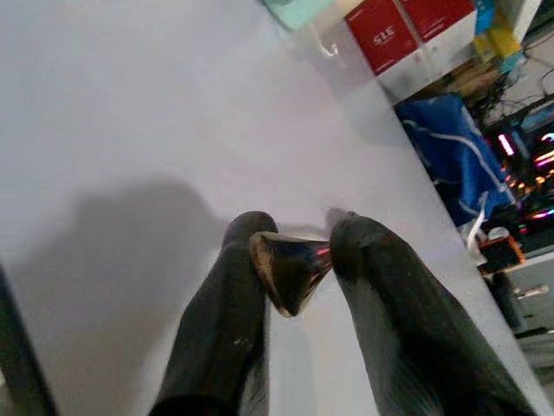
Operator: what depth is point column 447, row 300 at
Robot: Depth: 6.2 cm.
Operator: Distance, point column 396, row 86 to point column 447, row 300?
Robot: About 93.0 cm, straight-line.
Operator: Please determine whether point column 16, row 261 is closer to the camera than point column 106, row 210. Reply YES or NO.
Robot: YES
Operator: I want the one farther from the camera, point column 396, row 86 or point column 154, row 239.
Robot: Point column 396, row 86, I'd say.
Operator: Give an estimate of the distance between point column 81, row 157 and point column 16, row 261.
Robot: approx 3.3 cm
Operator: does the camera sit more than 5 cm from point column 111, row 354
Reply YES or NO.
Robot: YES
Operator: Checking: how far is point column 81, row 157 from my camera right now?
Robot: Approximately 9.6 cm.
